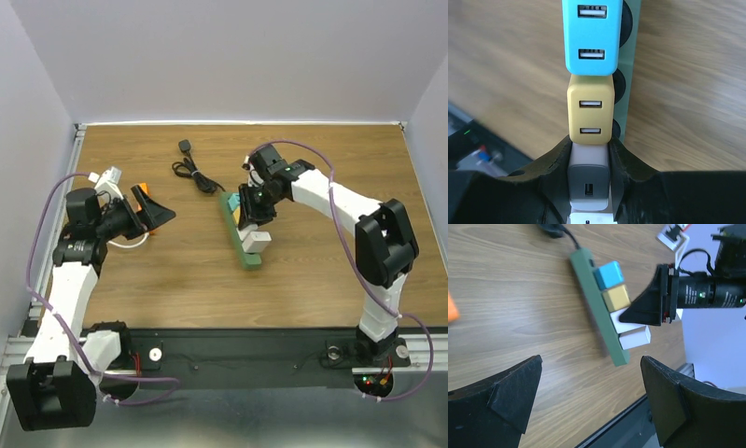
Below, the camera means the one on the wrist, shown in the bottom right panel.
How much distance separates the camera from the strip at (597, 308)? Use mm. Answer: 352 mm
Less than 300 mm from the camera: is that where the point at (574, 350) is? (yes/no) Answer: No
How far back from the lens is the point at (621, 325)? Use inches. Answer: 14.0 in
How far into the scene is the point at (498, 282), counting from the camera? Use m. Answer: 0.273 m
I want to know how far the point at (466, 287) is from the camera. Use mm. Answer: 243 mm
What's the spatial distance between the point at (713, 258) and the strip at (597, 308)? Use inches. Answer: 25.8 in
